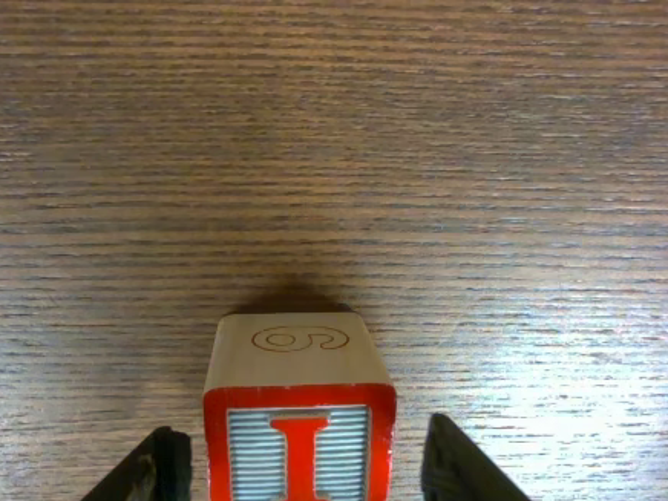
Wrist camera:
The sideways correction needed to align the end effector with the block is 3 millimeters to the right.
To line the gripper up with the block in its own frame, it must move 21 millimeters up.
